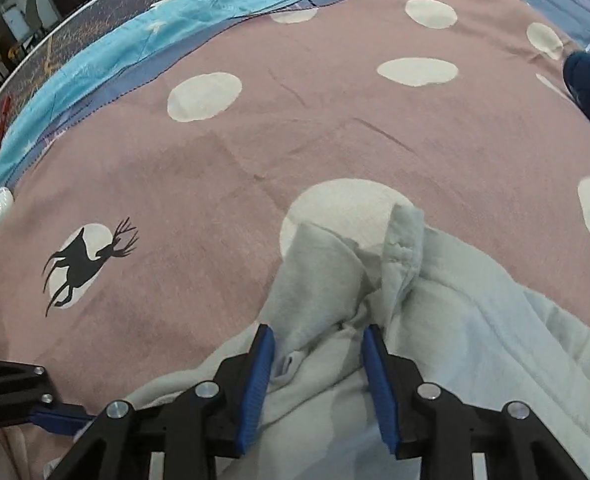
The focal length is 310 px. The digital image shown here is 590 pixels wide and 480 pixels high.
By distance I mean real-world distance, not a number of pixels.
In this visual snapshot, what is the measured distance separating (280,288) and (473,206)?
0.112 meters

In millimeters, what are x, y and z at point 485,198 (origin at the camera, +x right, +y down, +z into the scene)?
(107, -25, 147)

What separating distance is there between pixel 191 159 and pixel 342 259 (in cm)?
13.3

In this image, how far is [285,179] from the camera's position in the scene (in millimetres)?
175

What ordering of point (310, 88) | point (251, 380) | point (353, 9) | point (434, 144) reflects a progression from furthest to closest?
1. point (353, 9)
2. point (310, 88)
3. point (434, 144)
4. point (251, 380)

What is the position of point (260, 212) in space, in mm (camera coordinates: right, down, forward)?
(-19, -15, 166)

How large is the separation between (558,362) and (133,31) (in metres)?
0.500

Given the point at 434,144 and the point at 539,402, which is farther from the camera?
the point at 434,144

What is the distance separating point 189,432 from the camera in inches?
2.47

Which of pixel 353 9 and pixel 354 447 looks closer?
pixel 354 447

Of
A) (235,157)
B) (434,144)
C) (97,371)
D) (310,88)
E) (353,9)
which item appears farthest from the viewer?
(353,9)

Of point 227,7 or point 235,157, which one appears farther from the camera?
point 227,7

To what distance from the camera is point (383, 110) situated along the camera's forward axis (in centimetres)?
19.4

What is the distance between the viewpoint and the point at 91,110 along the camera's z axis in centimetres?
25.3

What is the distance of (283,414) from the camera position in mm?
106

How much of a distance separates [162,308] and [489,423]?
153mm

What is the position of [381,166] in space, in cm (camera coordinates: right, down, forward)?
(4.9, -4.3, 16.7)

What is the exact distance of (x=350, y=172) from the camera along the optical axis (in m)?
0.168

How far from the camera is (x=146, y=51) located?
0.276 m

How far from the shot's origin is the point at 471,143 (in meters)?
0.168

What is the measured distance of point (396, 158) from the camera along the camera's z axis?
0.554ft

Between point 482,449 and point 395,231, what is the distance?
0.310 feet

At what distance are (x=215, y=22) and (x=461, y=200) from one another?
1.137 feet
